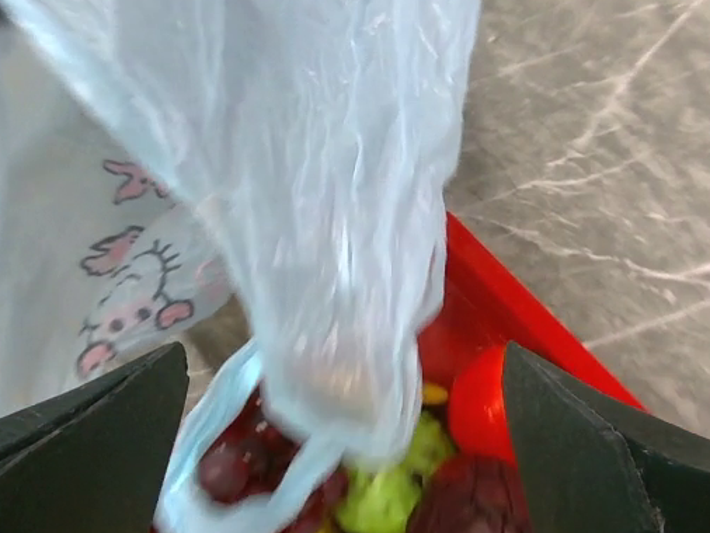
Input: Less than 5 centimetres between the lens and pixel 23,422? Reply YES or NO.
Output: NO
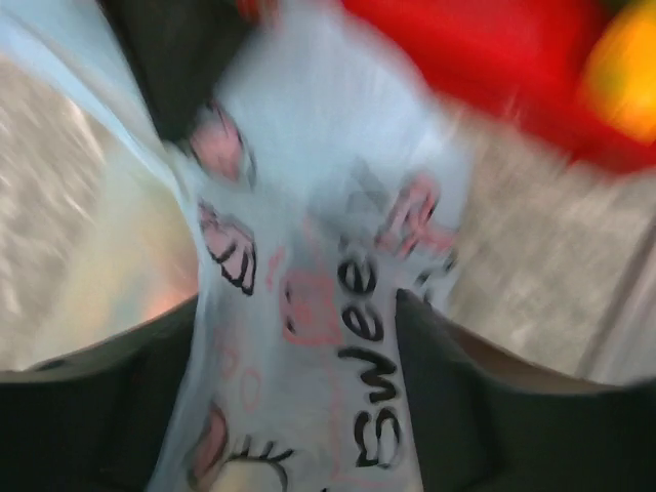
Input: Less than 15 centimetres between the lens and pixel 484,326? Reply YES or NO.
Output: NO
